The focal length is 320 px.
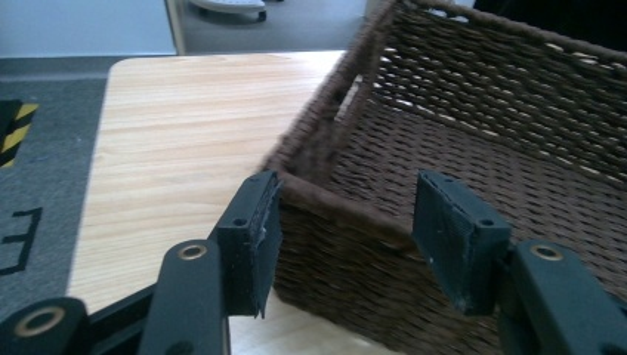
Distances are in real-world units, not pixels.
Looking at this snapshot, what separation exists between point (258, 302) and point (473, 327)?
0.137 m

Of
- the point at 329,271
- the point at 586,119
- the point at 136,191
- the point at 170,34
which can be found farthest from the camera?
the point at 170,34

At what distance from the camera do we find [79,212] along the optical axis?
93.2cm

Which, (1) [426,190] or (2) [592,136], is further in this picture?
(2) [592,136]

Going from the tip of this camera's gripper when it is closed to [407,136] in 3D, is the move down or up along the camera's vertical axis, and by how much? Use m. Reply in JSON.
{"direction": "up", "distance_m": 0.049}

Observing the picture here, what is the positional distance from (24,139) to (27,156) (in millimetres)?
90

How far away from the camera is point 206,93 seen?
361mm

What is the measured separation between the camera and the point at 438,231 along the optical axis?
0.286 ft

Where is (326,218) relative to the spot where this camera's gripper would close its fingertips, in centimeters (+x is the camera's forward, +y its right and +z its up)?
(3.4, -0.4, -1.1)

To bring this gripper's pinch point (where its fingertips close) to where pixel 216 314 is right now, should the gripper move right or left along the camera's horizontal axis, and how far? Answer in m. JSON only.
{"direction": "left", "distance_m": 0.025}

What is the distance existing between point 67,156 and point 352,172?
45.77 inches

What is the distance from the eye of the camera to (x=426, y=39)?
1.046 ft

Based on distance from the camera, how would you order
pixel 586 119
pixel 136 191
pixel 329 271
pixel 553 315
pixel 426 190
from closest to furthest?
pixel 553 315 → pixel 426 190 → pixel 329 271 → pixel 136 191 → pixel 586 119

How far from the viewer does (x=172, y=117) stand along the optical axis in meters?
0.327

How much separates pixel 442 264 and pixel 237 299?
5.3 centimetres

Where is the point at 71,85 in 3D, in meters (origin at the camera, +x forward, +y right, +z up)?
(1.316, -1.002, 0.384)

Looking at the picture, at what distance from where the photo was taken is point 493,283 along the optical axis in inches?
2.88

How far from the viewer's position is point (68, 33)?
4.090 feet

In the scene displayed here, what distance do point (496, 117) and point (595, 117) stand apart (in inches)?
3.29

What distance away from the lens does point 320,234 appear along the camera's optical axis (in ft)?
0.529

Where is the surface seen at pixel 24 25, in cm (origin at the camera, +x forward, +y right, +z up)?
(118.5, -107.3, 56.3)

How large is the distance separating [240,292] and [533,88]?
348 mm

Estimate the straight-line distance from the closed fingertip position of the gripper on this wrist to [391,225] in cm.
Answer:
3.1

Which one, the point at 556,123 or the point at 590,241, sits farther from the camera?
the point at 556,123

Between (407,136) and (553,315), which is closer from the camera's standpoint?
(553,315)

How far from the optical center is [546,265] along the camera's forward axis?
0.061m

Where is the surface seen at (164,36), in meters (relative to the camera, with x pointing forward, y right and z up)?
(1.338, -0.626, 0.594)
